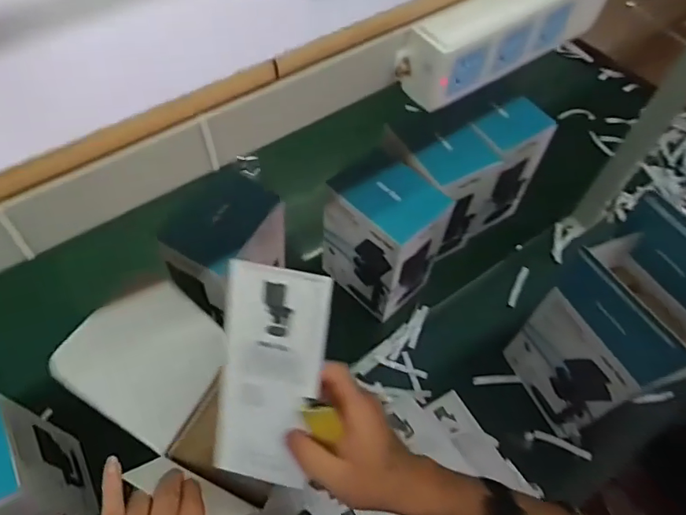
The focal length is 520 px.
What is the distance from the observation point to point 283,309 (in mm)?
384

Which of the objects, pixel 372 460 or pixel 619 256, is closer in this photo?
pixel 372 460

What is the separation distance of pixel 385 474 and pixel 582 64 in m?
1.214

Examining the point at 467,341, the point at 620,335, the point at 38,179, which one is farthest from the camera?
the point at 467,341

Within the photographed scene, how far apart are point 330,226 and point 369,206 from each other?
107 mm

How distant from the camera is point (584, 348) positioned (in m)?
0.649

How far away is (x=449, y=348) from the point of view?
0.859 meters

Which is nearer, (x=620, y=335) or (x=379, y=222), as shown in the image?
(x=620, y=335)

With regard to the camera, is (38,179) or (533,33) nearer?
(38,179)

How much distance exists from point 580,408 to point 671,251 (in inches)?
9.42

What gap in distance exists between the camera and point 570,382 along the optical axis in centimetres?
70.3

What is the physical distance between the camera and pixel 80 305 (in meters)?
0.532

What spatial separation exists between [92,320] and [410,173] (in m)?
0.450

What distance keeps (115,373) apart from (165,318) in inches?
3.04

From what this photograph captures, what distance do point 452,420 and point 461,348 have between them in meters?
0.122

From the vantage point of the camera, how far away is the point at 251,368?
1.315ft

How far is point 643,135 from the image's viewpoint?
850 mm

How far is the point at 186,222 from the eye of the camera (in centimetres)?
68.2

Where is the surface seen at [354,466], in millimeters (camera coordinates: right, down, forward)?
(8, 157, 390)

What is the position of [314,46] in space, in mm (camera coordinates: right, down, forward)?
(-16, -119, 293)

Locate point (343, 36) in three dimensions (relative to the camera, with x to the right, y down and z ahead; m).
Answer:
(0.000, -0.127, 0.300)

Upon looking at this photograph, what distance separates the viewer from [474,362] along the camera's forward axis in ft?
2.822

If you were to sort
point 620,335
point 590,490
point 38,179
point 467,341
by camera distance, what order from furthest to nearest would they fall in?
1. point 590,490
2. point 467,341
3. point 620,335
4. point 38,179
